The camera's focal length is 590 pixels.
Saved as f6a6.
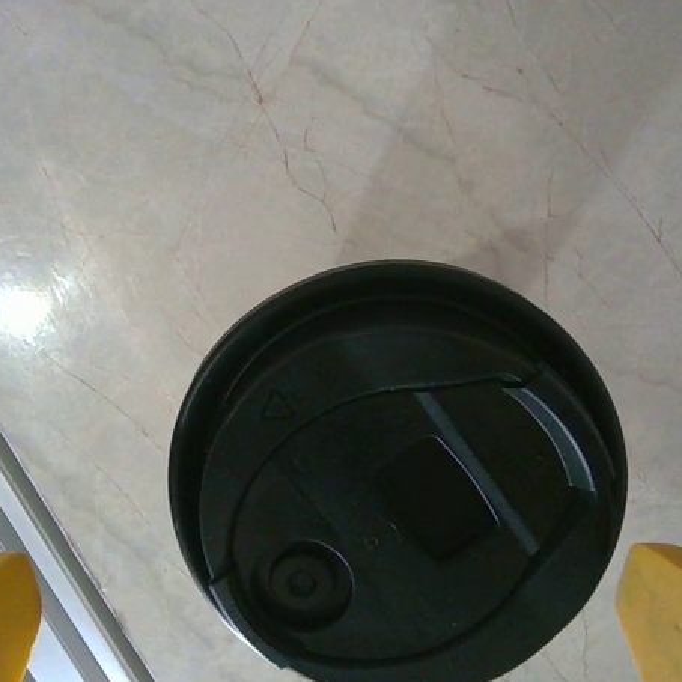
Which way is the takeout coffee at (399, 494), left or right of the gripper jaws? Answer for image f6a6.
right
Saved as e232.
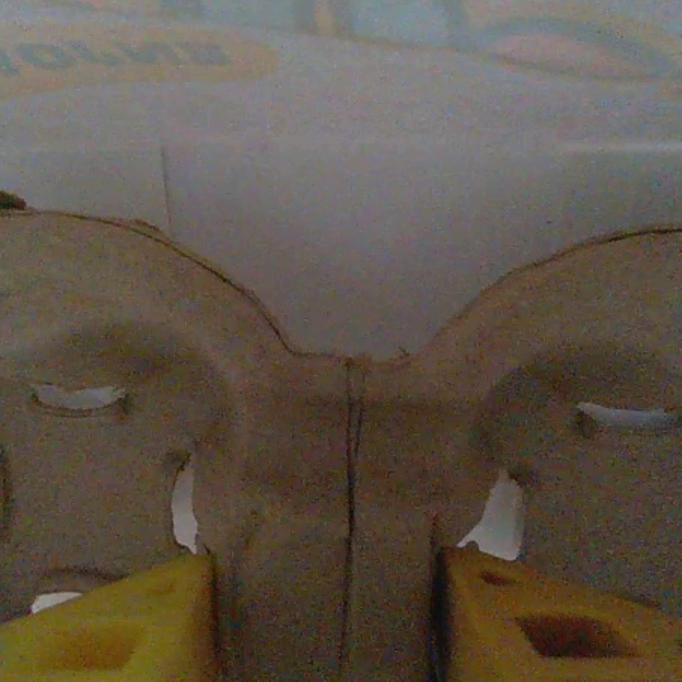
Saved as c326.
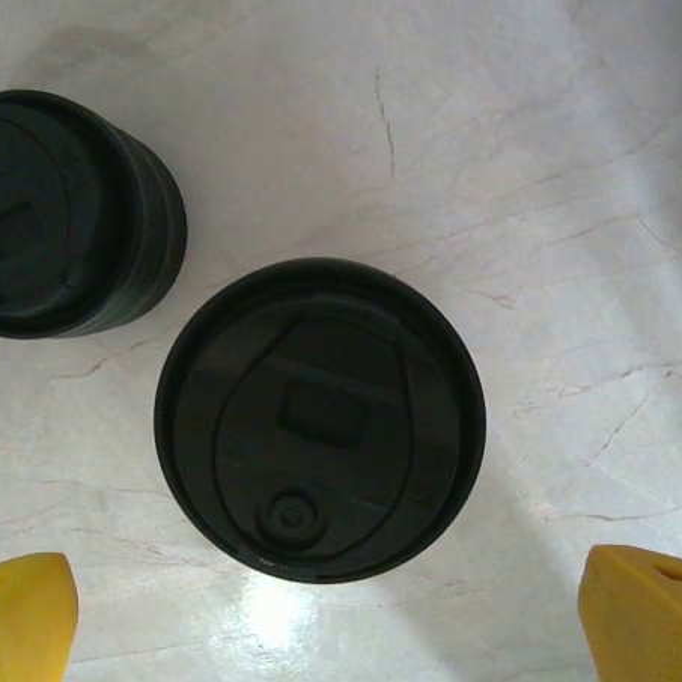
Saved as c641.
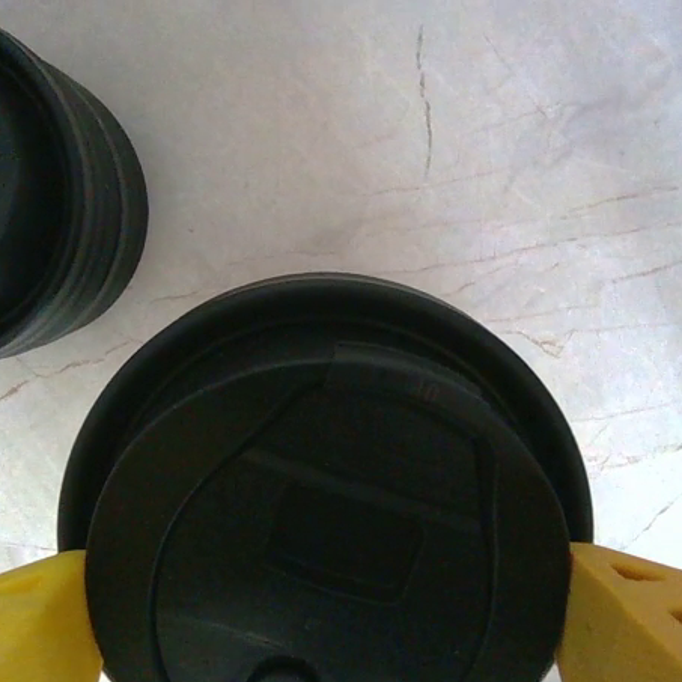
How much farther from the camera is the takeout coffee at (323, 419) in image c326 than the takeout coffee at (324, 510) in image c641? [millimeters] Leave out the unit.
57
